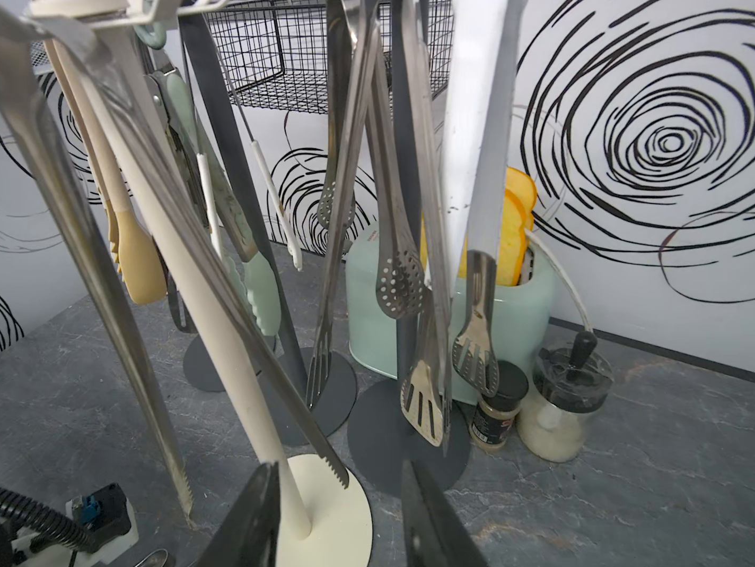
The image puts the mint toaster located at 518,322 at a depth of thirty-four centimetres.
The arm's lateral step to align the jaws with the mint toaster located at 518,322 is seventeen centimetres right.
